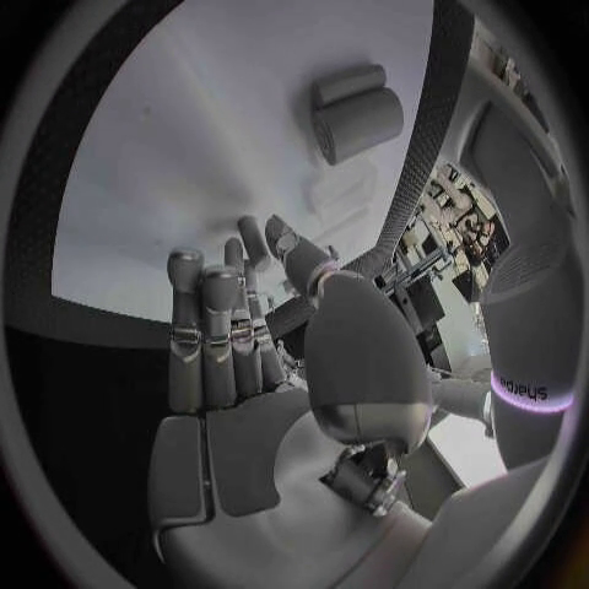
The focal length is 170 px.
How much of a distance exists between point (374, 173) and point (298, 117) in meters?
0.113

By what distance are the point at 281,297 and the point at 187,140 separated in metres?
0.287

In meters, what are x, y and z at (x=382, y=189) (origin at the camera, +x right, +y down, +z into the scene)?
(0.122, -0.111, 0.184)

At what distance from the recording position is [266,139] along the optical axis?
92 mm

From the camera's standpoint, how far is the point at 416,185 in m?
0.213

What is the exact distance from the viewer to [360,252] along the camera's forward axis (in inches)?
13.01

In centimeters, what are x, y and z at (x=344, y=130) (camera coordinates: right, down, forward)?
(3.2, -7.7, 7.6)

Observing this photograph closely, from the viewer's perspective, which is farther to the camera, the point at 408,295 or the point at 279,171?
the point at 408,295

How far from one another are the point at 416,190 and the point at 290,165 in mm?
264

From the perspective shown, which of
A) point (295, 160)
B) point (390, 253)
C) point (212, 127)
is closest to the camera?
point (212, 127)

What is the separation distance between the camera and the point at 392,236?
36.0 centimetres

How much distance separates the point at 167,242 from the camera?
11.2cm

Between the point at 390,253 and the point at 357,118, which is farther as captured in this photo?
the point at 390,253

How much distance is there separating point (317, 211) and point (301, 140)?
78mm

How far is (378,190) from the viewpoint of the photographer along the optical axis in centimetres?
18.2

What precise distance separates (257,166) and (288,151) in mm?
25

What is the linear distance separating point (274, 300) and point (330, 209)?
18.9 cm

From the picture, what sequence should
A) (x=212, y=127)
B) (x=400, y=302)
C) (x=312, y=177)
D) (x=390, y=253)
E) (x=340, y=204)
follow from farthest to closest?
1. (x=400, y=302)
2. (x=390, y=253)
3. (x=340, y=204)
4. (x=312, y=177)
5. (x=212, y=127)

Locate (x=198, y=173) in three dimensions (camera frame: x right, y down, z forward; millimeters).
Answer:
(-60, -63, 87)

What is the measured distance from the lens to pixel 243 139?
8.5 cm

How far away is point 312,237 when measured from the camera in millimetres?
213

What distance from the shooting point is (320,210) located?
6.90 inches
